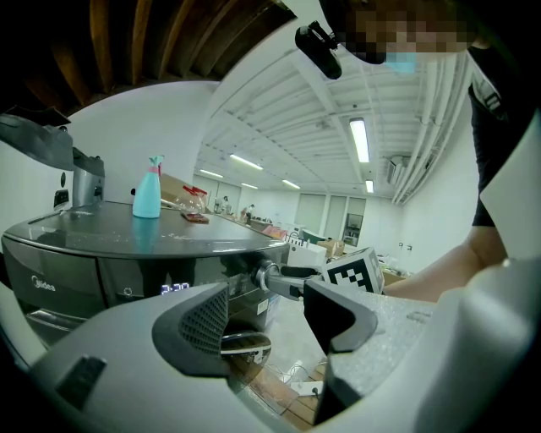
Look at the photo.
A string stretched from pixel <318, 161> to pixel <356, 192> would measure 253 cm.
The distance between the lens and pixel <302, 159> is 365 cm.
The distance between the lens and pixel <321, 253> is 290 cm.
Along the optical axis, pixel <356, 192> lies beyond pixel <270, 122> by 238 cm.
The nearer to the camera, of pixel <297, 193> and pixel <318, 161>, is pixel <318, 161>.
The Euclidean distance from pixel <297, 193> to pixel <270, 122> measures 367 cm.
